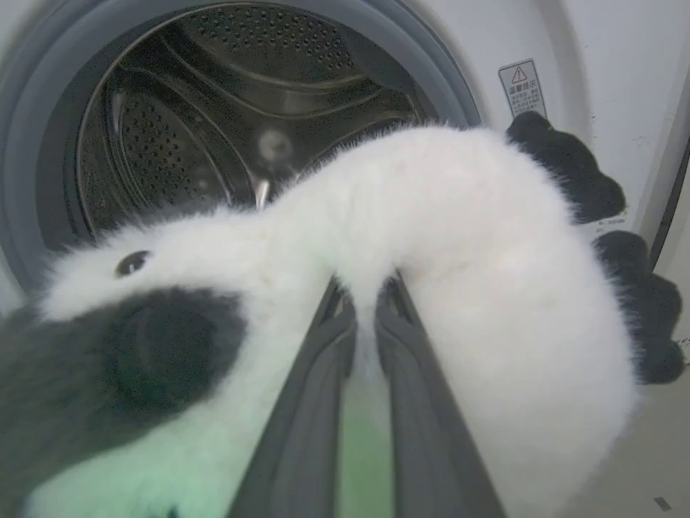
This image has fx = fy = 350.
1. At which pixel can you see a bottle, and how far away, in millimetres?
not in the image
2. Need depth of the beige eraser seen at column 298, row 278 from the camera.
not in this picture
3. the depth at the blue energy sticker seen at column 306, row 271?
not in frame
